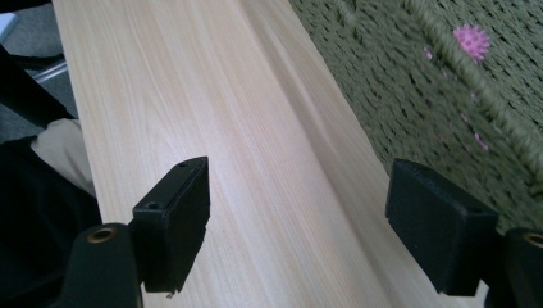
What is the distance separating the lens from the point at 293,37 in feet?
0.848

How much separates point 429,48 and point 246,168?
15.4 cm

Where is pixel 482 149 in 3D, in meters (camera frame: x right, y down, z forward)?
(0.082, -0.002, 0.107)

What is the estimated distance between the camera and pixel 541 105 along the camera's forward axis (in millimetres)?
202

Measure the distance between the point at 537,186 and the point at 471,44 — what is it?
5.78 inches

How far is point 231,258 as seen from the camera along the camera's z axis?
0.209 metres

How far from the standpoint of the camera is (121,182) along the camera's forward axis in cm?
24.3

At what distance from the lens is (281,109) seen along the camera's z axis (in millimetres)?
239

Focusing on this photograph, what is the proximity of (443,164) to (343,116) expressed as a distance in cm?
10.6

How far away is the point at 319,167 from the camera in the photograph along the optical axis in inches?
8.63

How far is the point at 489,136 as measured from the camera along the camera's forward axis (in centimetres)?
10.0

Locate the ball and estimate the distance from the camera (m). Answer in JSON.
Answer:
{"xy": [471, 39], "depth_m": 0.195}

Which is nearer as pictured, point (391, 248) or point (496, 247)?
point (496, 247)

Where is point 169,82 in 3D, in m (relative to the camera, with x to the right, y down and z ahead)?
(-0.097, -0.068, 0.266)

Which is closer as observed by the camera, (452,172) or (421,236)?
(421,236)

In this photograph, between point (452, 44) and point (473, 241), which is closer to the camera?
point (473, 241)

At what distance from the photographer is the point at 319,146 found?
22.4 cm

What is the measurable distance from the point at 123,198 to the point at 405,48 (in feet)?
0.771
